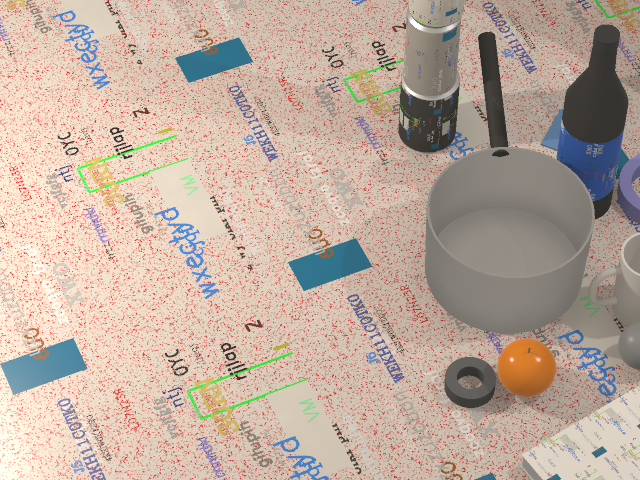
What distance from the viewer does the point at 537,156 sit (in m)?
2.64

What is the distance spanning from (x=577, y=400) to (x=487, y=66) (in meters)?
0.44

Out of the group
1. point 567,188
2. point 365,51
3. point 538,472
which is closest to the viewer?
point 538,472

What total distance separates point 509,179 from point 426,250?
0.15m

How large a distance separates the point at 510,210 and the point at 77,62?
615 mm

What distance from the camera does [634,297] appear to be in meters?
2.57

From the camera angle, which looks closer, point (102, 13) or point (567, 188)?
point (567, 188)

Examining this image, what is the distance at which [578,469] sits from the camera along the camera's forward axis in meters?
2.46

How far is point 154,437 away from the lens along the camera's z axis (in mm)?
2519

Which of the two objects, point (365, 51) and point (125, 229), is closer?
point (125, 229)

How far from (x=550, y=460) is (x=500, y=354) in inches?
5.76

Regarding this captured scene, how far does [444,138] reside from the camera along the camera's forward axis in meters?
2.77

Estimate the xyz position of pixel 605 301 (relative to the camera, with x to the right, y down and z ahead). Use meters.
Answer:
(0.343, 0.074, 2.606)

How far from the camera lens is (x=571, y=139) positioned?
2.61m

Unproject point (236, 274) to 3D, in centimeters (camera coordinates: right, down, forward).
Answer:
(-10.2, 4.2, 266.5)

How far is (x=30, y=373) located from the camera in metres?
2.57

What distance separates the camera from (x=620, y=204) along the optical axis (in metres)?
2.73
